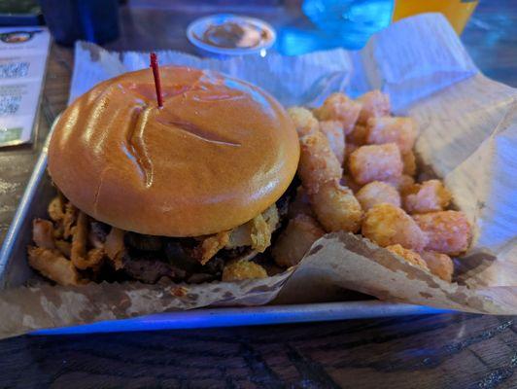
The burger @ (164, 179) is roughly 119 mm across.
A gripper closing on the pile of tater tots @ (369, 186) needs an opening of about 97 mm.
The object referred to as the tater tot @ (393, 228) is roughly 31 mm long.
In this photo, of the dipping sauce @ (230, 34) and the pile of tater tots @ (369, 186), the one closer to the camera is the pile of tater tots.
